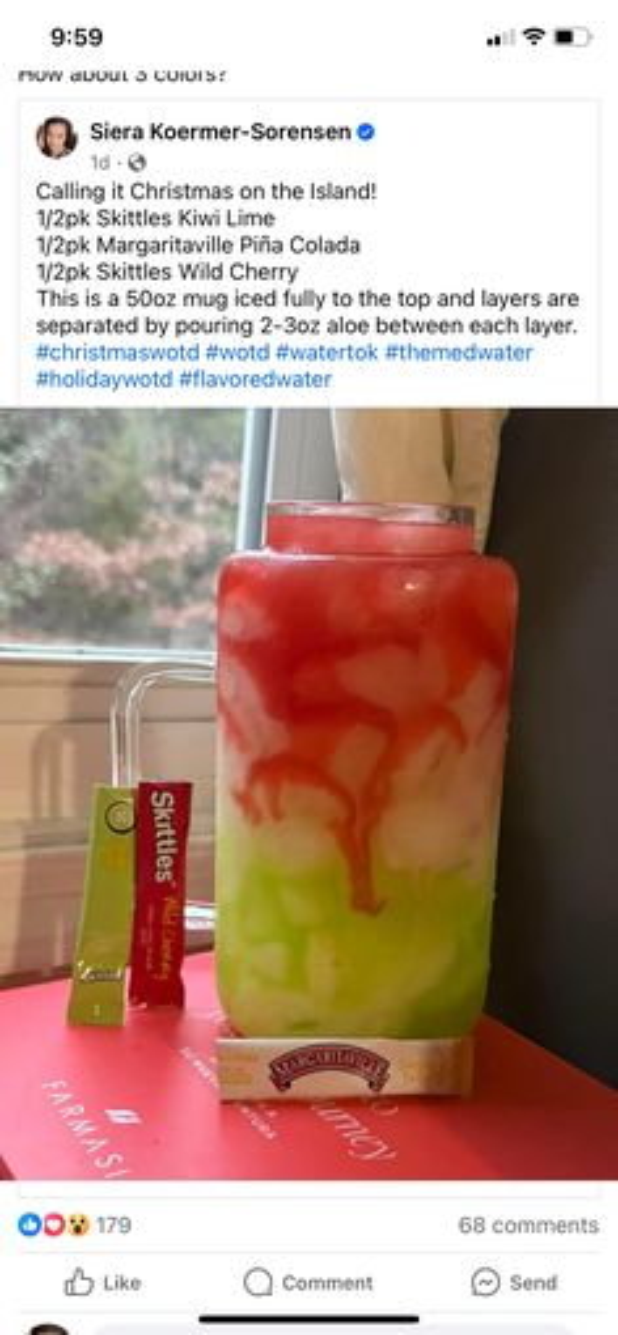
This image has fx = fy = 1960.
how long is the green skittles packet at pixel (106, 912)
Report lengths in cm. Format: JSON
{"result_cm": 11}

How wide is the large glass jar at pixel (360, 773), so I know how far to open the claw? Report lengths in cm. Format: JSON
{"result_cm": 12}

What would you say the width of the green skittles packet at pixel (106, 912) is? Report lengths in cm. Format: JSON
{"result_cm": 2}

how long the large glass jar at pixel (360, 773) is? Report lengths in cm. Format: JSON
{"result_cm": 22}

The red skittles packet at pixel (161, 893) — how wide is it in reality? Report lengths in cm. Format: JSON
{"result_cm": 2}

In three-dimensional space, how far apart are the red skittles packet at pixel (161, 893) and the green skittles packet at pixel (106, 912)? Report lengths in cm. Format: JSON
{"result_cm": 3}

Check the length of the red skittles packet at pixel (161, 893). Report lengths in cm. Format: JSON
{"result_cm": 10}

